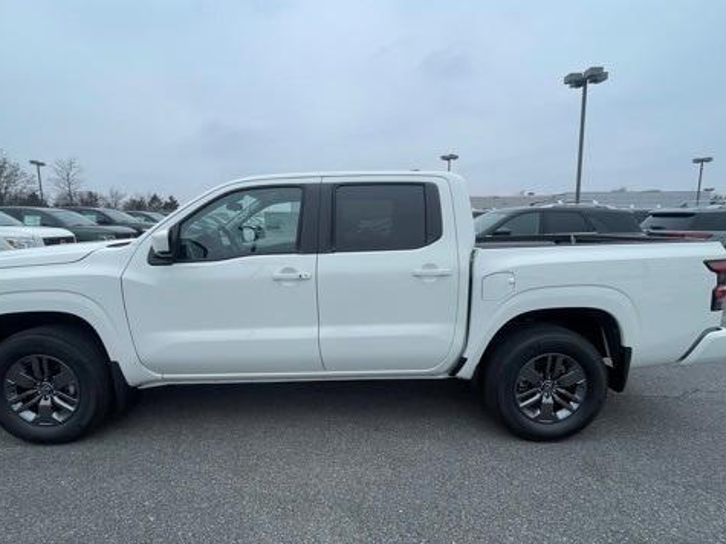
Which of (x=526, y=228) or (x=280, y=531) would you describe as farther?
(x=526, y=228)

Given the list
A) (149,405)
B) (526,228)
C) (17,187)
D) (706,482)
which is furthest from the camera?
(17,187)

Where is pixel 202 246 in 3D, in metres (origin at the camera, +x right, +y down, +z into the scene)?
(-1.14, -0.18, 3.20)

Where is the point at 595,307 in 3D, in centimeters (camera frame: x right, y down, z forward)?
(162, 25, 325)

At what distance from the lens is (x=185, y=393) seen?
4.12 meters

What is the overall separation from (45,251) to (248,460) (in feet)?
7.13

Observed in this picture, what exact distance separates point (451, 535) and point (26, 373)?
119 inches

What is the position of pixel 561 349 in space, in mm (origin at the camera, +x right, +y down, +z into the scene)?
(1392, 546, 3253)

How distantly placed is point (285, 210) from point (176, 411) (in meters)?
1.94

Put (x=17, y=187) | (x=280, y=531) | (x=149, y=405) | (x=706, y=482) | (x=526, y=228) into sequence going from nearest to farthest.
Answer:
(x=280, y=531), (x=706, y=482), (x=149, y=405), (x=526, y=228), (x=17, y=187)

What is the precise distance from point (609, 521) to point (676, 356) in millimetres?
1497

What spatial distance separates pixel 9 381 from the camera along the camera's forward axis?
313 centimetres

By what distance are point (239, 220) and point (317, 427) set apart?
168 cm

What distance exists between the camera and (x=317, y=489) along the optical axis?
8.93 ft

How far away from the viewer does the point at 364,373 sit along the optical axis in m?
3.33

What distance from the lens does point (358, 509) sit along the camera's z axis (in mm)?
2545

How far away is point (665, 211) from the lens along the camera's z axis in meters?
10.6

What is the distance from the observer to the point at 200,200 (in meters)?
3.22

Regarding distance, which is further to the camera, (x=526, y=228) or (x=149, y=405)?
(x=526, y=228)

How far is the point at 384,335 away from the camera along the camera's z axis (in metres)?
3.23

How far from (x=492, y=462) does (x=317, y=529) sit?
1281 mm

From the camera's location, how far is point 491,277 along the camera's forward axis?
318 centimetres

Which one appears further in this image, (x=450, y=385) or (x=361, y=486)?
(x=450, y=385)
